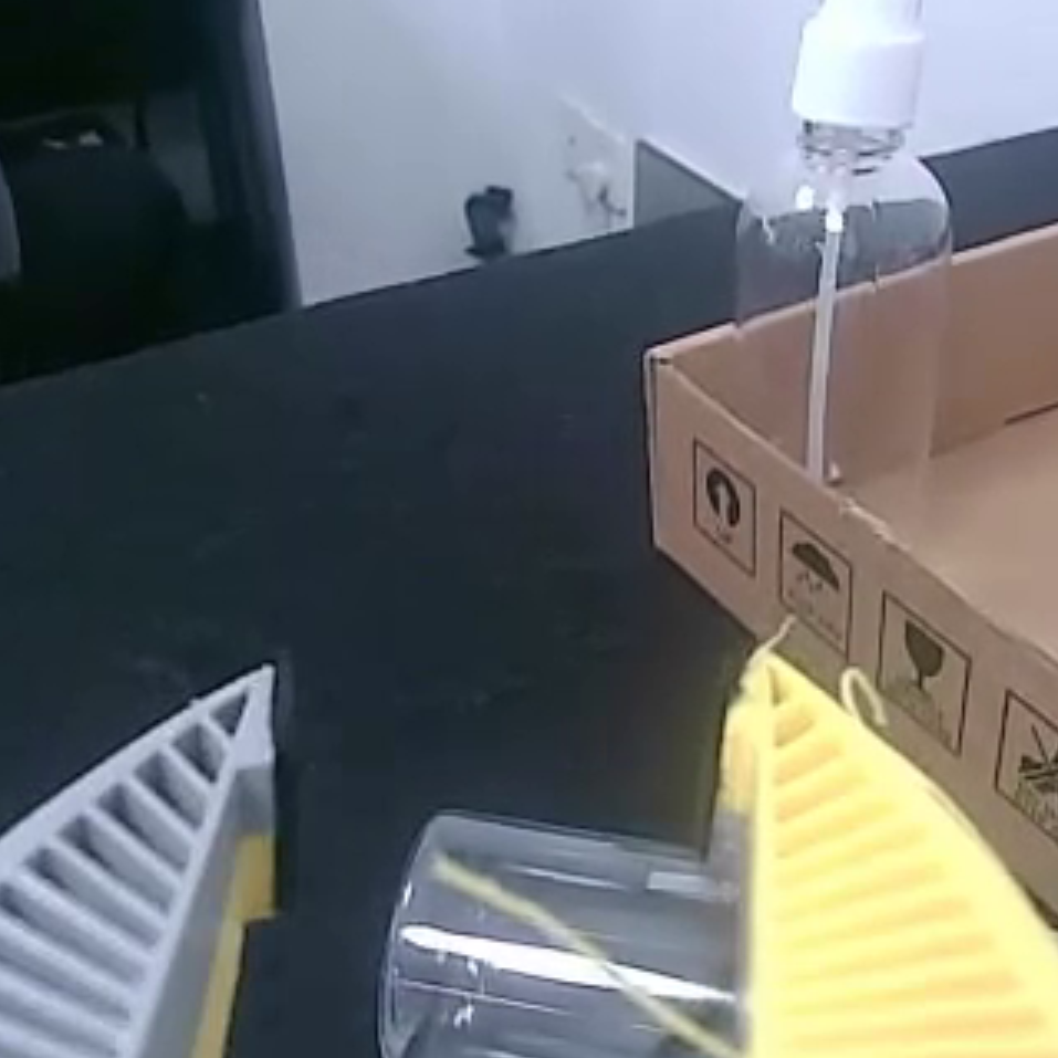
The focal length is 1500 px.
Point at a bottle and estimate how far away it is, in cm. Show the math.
Pixel: (844, 237)
Opposite edges: (751, 198), (946, 213)
Span in pixels = √((946 - 751)² + (213 - 198)²) = 196 px
True span ≈ 4.0 cm
Distance = focal length × true span / span in pixels = 1500 × 4.0 / 196 = 30.6 cm
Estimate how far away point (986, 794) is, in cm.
28.7
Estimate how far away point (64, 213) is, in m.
1.136
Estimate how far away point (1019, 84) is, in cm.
99.3
